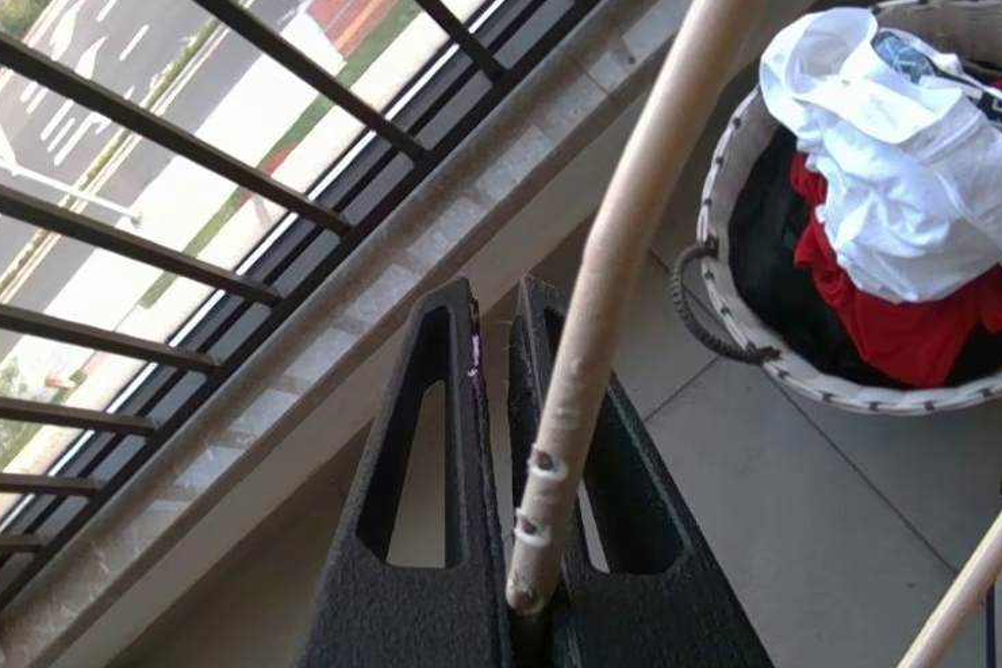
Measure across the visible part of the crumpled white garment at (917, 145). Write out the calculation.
Physical span ≈ 25.5 cm
Edge pixels: (853, 7), (979, 276)
Apparent span = √((979 - 853)² + (276 - 7)²) = 297 px
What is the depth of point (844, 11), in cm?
75.9
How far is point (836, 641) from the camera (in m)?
1.043
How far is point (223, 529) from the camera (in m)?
1.340
